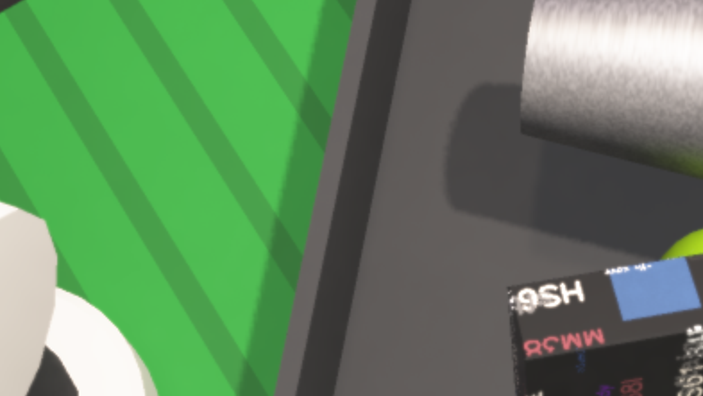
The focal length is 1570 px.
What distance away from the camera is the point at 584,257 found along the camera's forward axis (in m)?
0.61

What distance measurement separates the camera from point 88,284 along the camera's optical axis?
629 mm

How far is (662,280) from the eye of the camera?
1.570 ft

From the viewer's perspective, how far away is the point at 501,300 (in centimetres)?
60.3

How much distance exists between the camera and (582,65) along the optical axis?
53.3cm

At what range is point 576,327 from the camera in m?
0.47

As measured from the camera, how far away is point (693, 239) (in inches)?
21.87

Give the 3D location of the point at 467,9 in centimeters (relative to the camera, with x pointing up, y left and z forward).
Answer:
(7.8, -4.8, 65.4)

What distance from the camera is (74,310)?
1.926 ft

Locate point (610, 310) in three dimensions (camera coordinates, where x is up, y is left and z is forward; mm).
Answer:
(-34, -79, 473)
